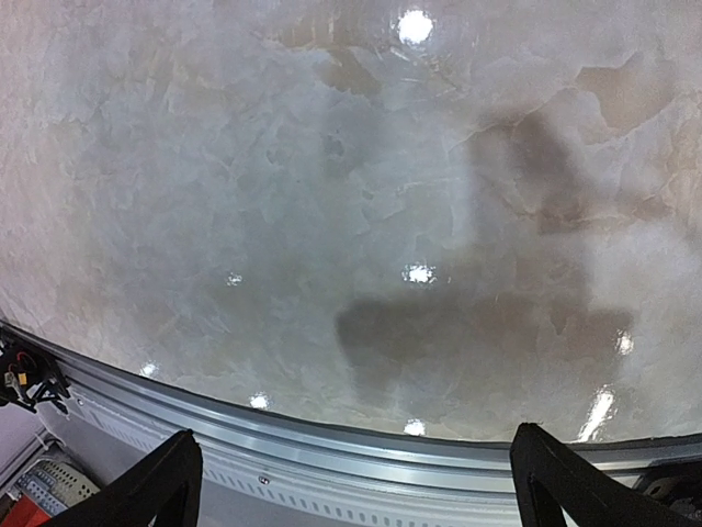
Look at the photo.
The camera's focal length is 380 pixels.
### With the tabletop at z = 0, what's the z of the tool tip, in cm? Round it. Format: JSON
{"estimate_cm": 9}

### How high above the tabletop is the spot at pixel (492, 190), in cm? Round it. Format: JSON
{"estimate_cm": 0}

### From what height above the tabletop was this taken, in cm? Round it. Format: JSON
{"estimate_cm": 15}

